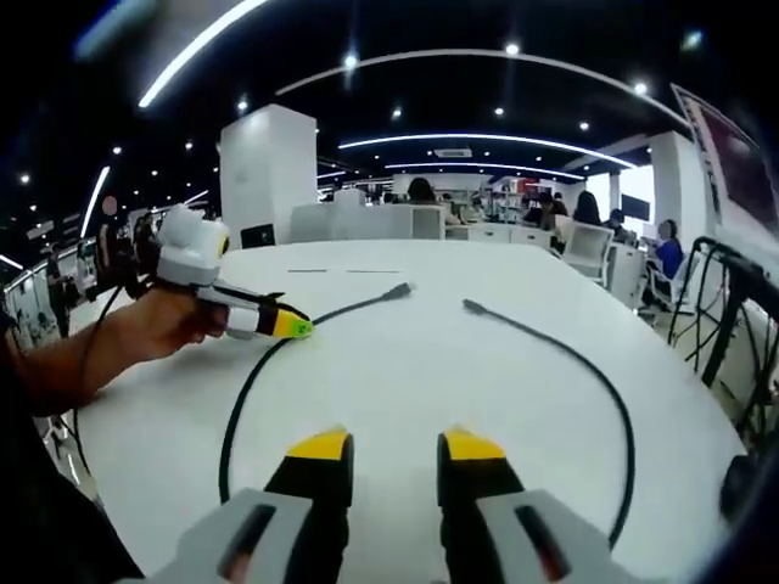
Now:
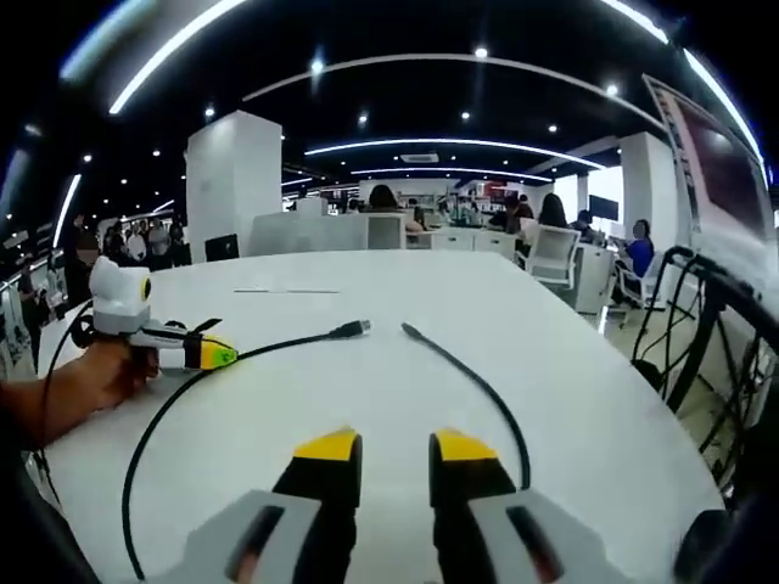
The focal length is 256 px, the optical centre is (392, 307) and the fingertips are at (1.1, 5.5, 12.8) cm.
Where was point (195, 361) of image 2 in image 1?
[268, 327]
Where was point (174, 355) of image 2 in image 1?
[246, 317]
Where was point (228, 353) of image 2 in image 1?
[305, 325]
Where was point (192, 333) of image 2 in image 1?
[267, 298]
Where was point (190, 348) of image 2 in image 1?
[264, 313]
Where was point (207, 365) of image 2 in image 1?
[282, 333]
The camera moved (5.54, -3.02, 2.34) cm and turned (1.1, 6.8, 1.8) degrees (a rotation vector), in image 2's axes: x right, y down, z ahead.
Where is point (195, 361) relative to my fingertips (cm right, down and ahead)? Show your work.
Match in image 1: (268, 327)
Lens distortion: too large to triangulate
Depth ≈ 20.5 cm
Right of the camera ≈ -20.7 cm
Down from the camera ≈ 5.7 cm
Offset = (right, down, depth) - fingertips = (-20.7, 5.7, 20.5) - (1.1, 5.5, 12.8) = (-21.8, 0.2, 7.7) cm
Between the fingers? no
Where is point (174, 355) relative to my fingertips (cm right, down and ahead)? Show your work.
Match in image 1: (246, 317)
Lens distortion: too large to triangulate
Depth ≈ 19.2 cm
Right of the camera ≈ -22.8 cm
Down from the camera ≈ 5.1 cm
Offset = (right, down, depth) - fingertips = (-22.8, 5.1, 19.2) - (1.1, 5.5, 12.8) = (-23.9, -0.4, 6.4) cm
Between the fingers? no
